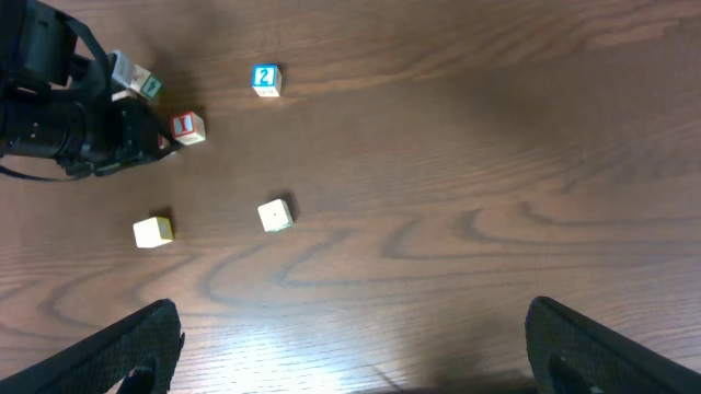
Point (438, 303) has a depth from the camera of 0.420 m.
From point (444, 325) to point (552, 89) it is 0.326 m.
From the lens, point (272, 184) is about 0.459 m away.
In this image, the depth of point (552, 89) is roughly 0.450 m.
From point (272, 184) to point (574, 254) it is 0.377 m.
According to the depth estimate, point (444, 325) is 0.415 m from the camera.
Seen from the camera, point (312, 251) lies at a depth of 0.441 m.
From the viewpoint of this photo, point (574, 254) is 0.417 m away.
